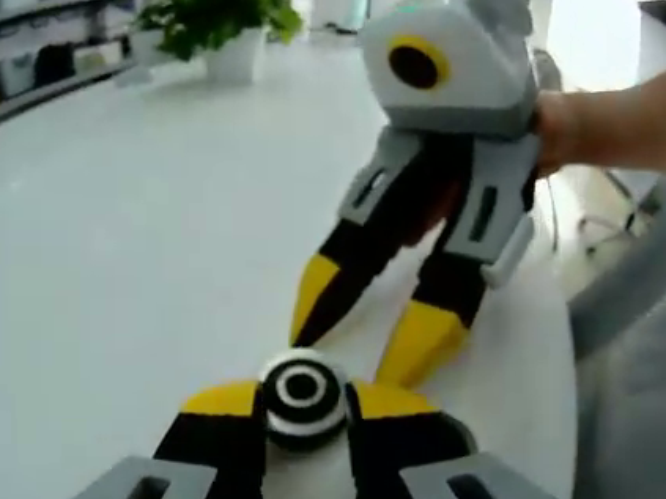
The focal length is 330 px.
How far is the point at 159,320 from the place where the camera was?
6.58 inches

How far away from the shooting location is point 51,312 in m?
0.153

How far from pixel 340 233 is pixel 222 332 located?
0.081 meters

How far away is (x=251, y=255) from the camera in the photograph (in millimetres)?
218

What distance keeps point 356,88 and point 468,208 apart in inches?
24.36

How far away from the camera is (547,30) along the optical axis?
11.108 ft

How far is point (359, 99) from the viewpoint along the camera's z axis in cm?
57.7

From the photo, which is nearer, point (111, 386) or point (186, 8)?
point (111, 386)

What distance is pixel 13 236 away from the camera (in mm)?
200

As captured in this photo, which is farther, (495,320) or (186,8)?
(186,8)

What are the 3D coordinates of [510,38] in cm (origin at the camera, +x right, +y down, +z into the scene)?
(7.9, -8.7, 10.7)

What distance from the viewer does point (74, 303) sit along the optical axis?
0.538ft

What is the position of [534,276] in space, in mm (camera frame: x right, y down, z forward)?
(154, 23, 222)

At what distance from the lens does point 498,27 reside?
4.07 inches

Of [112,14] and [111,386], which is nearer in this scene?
[111,386]

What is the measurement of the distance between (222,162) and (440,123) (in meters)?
0.248

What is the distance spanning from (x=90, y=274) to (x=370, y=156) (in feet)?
0.985
